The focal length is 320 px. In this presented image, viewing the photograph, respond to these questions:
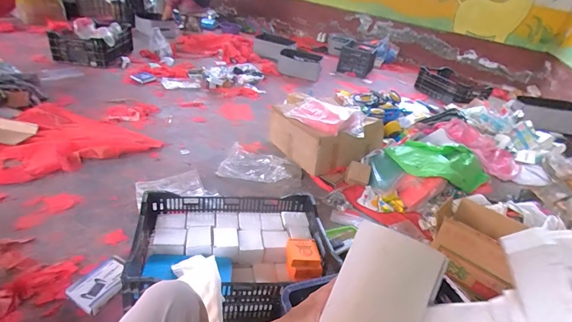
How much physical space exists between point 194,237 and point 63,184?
735 millimetres

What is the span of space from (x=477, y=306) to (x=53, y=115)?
75.06 inches

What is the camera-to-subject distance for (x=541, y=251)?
20.4 cm

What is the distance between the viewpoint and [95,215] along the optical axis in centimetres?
125.0

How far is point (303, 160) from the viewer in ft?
5.596

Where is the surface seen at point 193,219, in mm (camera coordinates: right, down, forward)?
(-322, 203, 1126)

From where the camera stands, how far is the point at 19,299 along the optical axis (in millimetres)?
931

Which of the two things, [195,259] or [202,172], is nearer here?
[195,259]

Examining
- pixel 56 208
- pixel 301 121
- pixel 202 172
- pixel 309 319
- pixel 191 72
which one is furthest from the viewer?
pixel 191 72

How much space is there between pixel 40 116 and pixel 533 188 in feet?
8.367

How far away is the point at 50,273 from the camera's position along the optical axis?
1.011 m

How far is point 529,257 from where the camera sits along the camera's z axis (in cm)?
20.6

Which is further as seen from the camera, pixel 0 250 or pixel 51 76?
pixel 51 76

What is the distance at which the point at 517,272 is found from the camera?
21.1cm

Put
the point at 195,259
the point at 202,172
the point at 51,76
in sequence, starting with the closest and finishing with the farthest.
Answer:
the point at 195,259
the point at 202,172
the point at 51,76

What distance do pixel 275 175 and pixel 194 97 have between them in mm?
1128

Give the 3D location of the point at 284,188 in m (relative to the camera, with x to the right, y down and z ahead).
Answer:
(-0.009, 0.137, 1.603)

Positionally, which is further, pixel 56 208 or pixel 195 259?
pixel 56 208

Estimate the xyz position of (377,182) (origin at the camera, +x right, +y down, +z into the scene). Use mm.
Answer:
(482, 112, 1704)

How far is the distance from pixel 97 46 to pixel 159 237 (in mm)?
1946

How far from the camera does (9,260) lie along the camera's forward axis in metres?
1.030

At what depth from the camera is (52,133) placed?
1.627 m

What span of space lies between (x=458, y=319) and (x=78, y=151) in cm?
163.7
